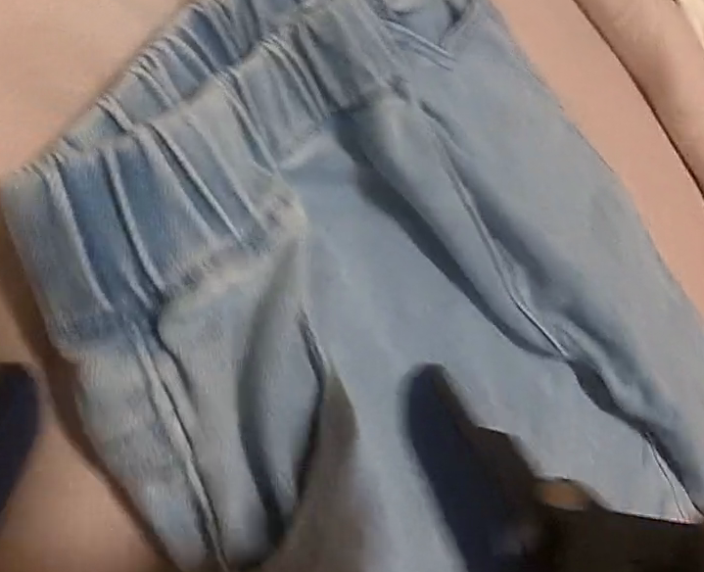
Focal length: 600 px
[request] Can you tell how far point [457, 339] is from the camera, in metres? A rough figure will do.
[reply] about 0.19 m
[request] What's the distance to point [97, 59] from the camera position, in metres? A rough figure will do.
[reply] about 0.13 m
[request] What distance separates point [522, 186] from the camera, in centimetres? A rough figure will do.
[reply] about 23 cm
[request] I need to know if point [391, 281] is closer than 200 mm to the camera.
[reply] yes
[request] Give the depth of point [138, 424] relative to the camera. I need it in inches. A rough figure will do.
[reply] about 4 in
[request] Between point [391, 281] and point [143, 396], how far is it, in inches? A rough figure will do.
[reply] about 3 in
